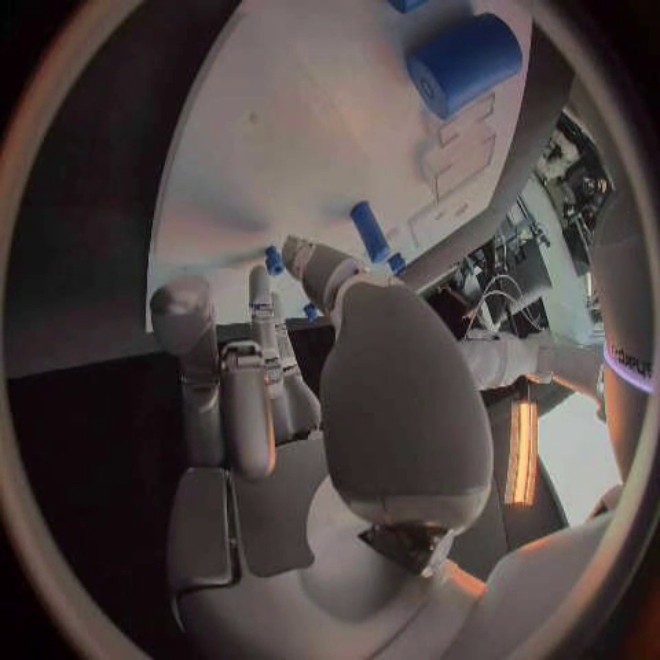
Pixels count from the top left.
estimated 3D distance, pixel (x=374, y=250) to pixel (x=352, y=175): 46 mm
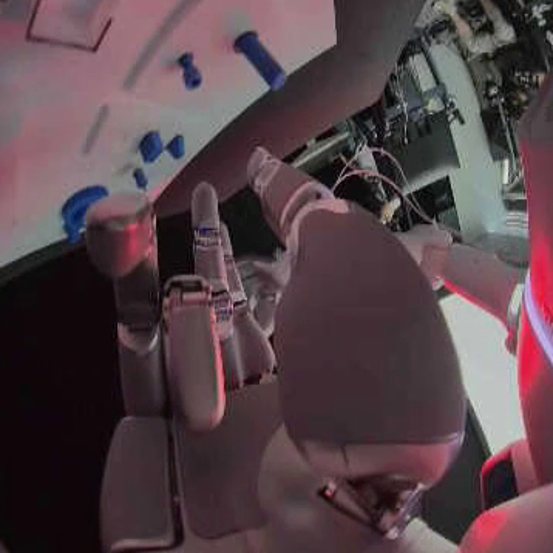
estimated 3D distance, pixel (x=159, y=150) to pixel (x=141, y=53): 87 mm
